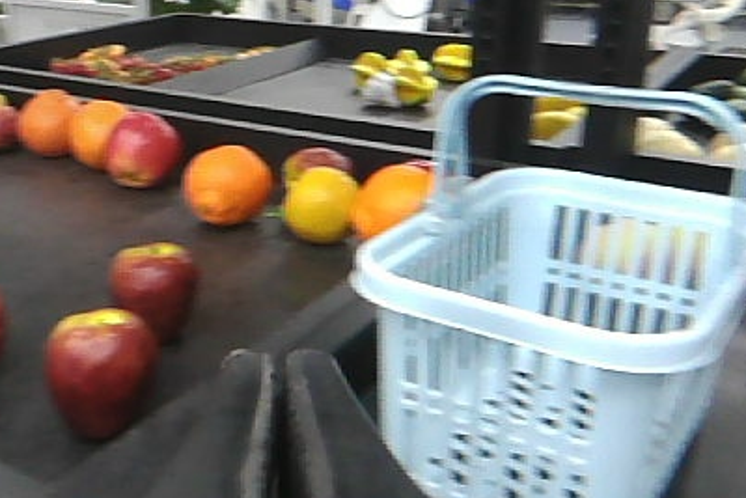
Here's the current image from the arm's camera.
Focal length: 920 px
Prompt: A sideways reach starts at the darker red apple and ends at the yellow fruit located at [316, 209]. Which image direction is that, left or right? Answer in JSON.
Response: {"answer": "right"}

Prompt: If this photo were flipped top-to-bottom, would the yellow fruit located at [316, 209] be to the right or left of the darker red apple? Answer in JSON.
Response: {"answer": "right"}

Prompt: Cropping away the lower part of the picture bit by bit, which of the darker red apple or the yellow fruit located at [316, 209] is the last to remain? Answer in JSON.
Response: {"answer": "the yellow fruit"}

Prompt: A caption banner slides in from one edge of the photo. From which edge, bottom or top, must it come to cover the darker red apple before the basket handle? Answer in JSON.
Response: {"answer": "bottom"}

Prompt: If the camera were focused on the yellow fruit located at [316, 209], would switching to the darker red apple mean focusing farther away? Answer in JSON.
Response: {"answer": "no"}

